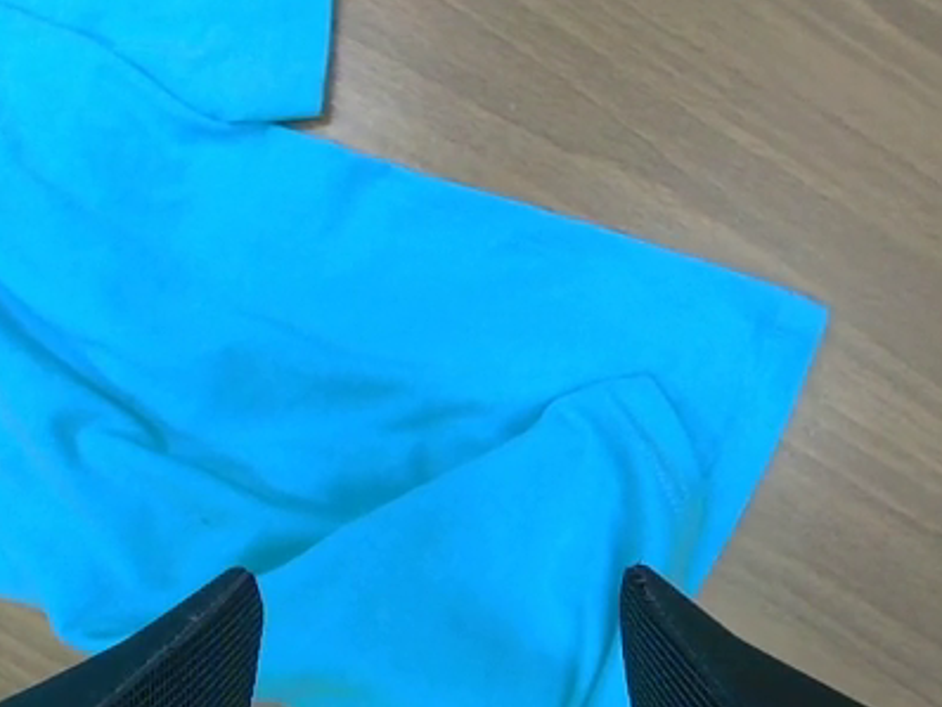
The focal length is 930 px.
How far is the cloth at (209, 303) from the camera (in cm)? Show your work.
True size ≈ 20.1 cm
Edge pixels: (73, 643), (331, 0)
Size in the image = √((331 - 73)² + (643 - 0)²) = 693 px
Depth = focal length · true size / size in the image = 930 · 20.1 / 693 = 27.0 cm
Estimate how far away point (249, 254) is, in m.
0.278
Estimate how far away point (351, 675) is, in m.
0.262
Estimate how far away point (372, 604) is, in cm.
26.5
